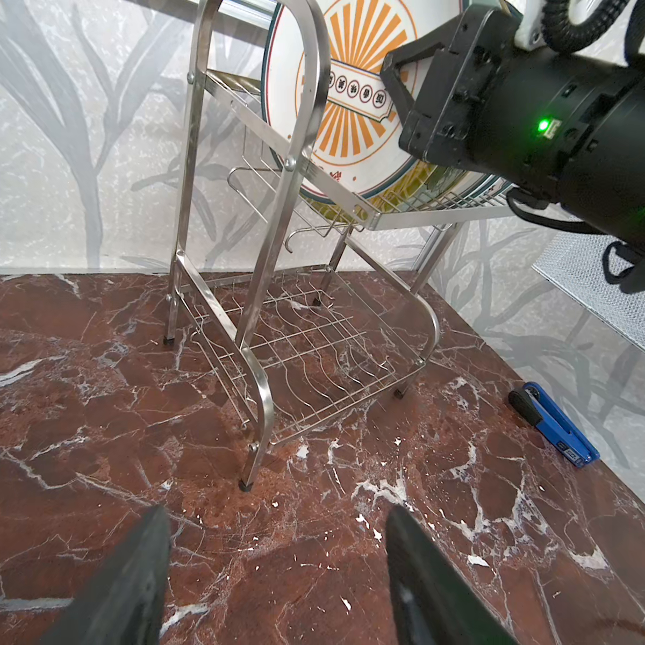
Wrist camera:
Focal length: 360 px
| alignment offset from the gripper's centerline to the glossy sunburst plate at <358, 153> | 6.4cm right and 7.0cm up. |
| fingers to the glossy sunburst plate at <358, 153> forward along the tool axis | 25.5cm. |
